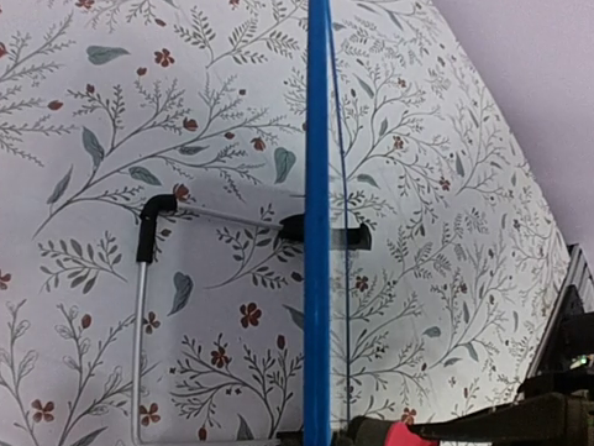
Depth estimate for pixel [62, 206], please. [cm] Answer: Approx. 22.6 cm
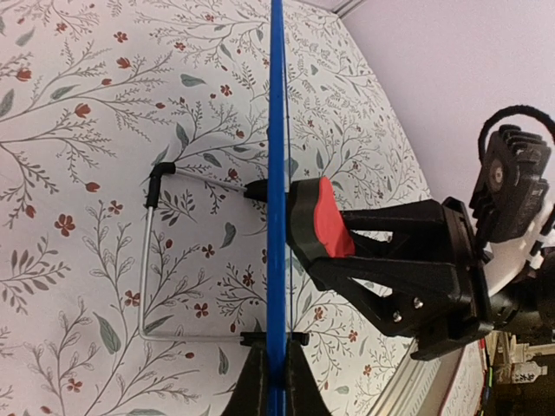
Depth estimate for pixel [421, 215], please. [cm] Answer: Approx. 16.7 cm
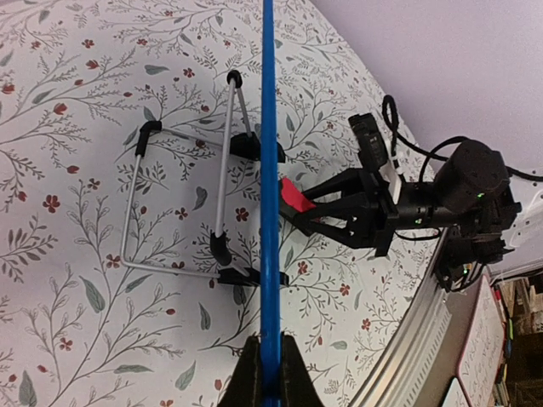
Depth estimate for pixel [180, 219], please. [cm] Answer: Approx. 27.6 cm
